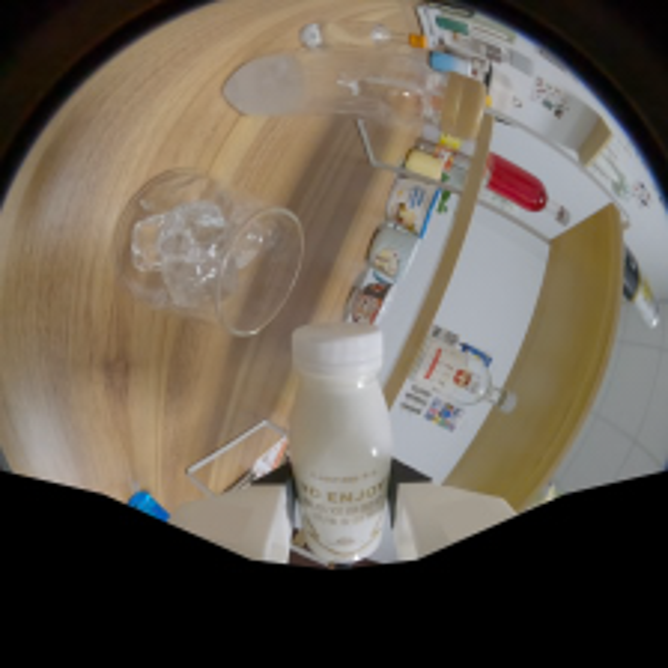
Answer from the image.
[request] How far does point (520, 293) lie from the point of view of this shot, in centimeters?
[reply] 166 cm
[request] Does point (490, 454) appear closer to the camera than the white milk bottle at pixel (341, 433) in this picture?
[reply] No
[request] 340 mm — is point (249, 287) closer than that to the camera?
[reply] Yes
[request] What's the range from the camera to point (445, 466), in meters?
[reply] 1.91 m
